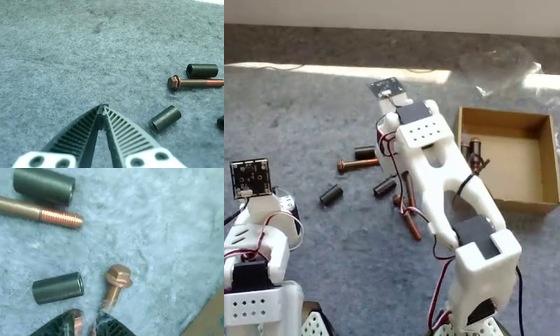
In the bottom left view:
Check the length of the nearby sleeve near (58, 287). Report lengths in centimetres. Round it. Spell it out.
four centimetres
